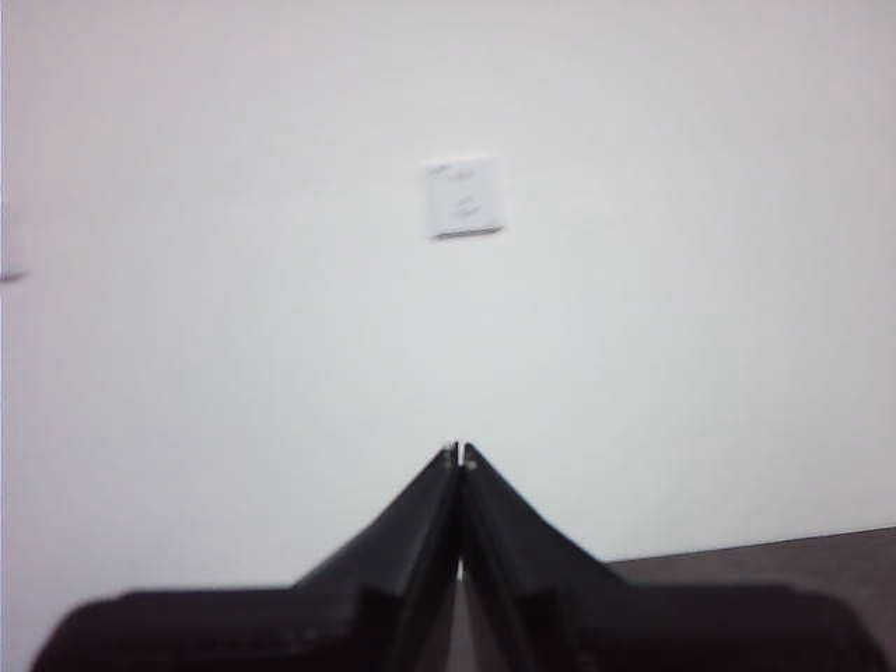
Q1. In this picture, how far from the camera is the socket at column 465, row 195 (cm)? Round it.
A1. 84

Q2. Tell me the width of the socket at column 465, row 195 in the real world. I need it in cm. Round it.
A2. 10

